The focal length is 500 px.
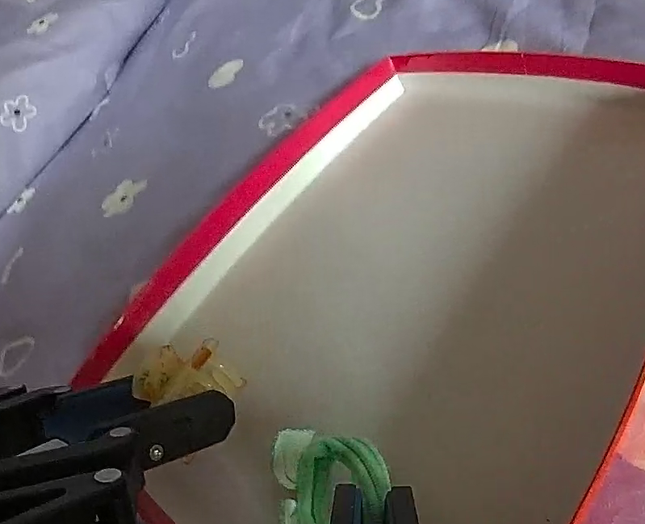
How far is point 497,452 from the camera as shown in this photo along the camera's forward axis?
131 mm

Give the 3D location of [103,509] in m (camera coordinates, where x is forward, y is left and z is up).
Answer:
(0.095, 0.051, -0.053)

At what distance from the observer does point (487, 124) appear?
252 millimetres

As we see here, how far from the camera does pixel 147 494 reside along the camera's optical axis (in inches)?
6.29

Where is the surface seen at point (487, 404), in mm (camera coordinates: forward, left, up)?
(145, -52, -44)

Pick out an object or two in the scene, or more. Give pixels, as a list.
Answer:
- green hair tie (332,471)

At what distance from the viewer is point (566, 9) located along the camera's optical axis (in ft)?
0.952

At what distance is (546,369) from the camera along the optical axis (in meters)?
0.143

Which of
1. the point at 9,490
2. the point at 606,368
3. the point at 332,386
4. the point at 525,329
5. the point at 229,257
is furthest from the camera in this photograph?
the point at 229,257

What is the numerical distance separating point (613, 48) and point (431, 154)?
0.143m

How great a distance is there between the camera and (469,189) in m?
0.222

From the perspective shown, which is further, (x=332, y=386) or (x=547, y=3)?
(x=547, y=3)

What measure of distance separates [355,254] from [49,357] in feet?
0.663

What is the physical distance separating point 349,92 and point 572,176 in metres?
0.151

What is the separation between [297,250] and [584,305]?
138mm

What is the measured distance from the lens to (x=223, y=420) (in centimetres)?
16.2

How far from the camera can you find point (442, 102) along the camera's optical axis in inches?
11.21

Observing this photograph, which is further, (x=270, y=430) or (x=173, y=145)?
(x=173, y=145)
